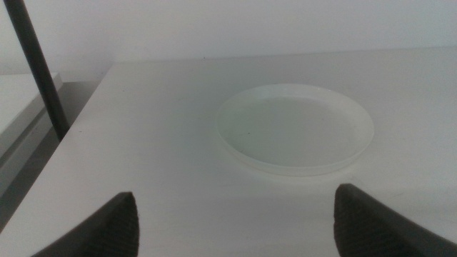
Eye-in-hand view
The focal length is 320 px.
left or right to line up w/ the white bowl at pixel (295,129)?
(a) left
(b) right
b
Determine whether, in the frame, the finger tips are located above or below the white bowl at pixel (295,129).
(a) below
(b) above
a
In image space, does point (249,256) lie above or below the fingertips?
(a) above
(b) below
b
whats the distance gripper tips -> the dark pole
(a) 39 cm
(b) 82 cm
a
